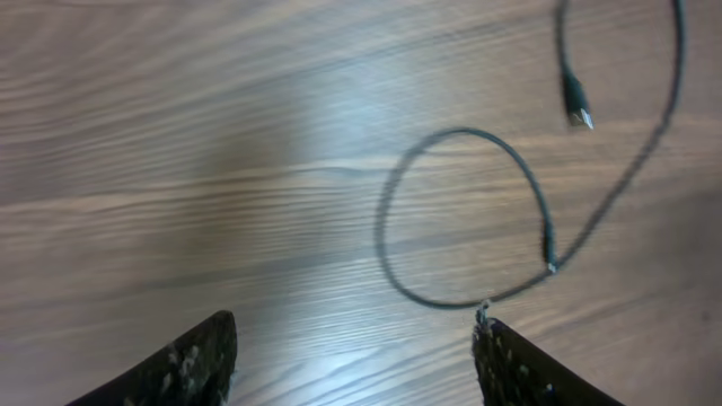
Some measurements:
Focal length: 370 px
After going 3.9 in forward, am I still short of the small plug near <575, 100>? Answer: yes
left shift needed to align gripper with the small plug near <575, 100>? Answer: no
